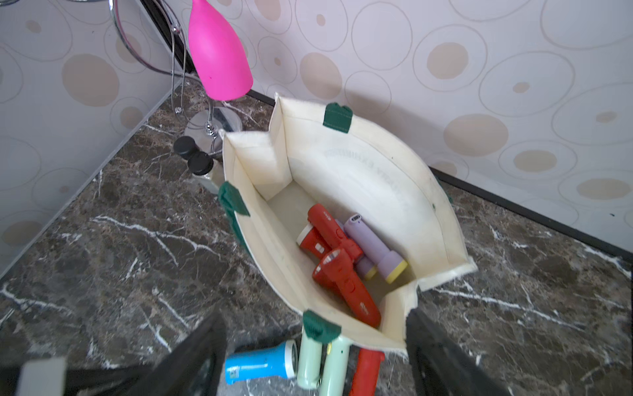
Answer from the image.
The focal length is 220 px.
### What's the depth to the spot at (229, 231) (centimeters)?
47.0 centimeters or so.

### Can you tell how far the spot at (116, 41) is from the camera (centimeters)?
The camera is 51.1 centimeters from the spot at (116, 41).

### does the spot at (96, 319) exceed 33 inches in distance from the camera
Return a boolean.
false

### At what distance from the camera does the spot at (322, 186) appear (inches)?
About 17.1 inches.

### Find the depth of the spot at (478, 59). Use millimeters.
329 millimeters or so.

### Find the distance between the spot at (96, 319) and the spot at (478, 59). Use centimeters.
They're about 77.4 centimeters apart.

